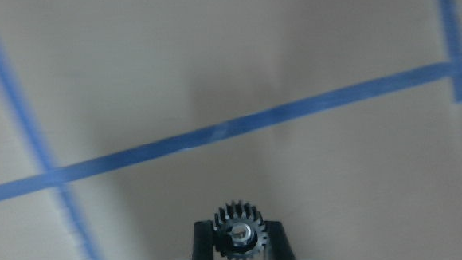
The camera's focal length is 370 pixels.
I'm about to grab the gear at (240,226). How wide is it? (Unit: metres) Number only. 0.020
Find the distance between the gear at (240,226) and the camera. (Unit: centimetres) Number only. 14.5
